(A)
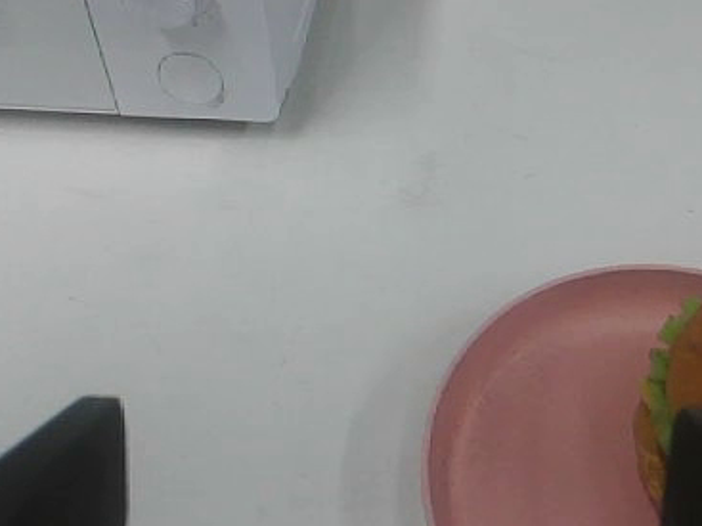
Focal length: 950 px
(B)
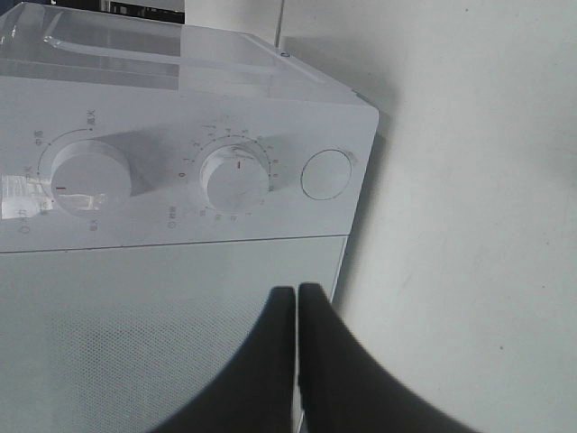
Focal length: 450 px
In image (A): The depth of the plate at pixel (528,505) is 386 millimeters.
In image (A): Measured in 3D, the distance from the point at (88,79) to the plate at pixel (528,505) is 331 millimeters.
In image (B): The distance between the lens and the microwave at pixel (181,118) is 238 millimeters.
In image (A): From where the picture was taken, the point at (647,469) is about 368 millimeters away.
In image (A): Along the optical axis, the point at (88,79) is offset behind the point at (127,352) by 78 millimeters.
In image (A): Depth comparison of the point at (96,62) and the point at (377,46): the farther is the point at (377,46).
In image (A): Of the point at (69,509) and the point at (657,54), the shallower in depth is the point at (69,509).
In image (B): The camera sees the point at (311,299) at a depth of 107 millimeters.
